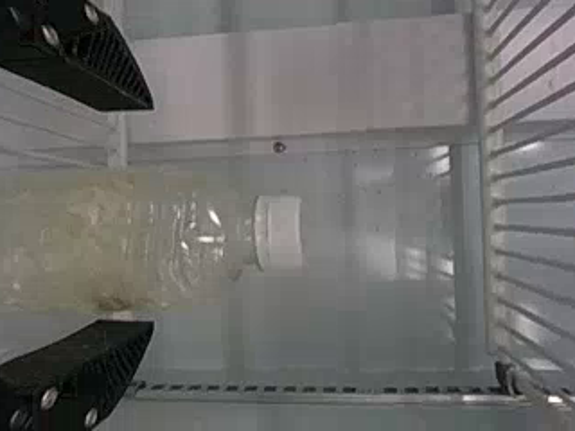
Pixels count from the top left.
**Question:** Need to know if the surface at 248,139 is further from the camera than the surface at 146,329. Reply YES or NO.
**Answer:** YES

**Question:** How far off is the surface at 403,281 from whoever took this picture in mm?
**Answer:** 311

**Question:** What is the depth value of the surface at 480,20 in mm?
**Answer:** 271

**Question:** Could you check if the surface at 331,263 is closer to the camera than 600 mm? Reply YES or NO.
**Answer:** YES

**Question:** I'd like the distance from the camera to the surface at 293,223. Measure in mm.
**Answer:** 155

